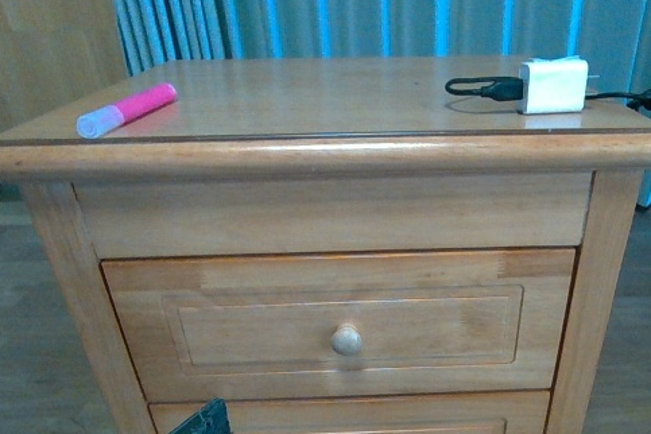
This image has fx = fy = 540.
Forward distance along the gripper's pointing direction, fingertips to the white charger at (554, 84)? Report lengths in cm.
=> Around 35.9 cm
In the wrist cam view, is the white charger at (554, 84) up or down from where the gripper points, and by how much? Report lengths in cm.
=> Up: 0.3 cm
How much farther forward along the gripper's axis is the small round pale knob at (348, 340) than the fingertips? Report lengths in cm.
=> Around 28.9 cm
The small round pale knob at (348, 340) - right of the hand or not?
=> No
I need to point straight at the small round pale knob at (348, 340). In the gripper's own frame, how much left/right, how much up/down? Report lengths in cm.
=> Left: 4.8 cm, down: 18.7 cm
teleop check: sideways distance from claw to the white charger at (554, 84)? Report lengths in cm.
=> Right: 11.2 cm
